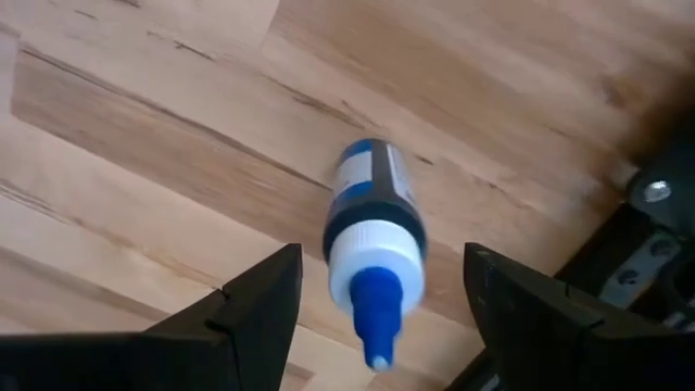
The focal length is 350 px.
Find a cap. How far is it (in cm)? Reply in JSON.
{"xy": [375, 284], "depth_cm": 8.8}
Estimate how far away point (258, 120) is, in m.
0.17
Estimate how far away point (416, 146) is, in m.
0.17
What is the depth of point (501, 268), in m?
0.08
